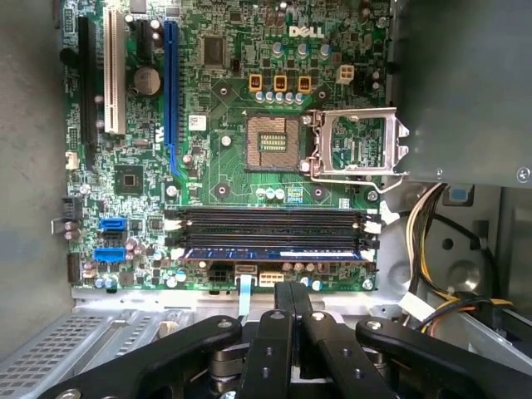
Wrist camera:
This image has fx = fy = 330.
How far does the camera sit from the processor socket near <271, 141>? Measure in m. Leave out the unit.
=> 0.252
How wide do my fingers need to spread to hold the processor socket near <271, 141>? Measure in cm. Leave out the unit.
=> 4.1
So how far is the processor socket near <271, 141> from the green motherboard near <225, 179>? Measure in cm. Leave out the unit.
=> 4.5
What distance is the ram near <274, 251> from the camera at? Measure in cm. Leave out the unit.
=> 24.9
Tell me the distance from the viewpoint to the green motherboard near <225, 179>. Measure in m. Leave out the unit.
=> 0.255
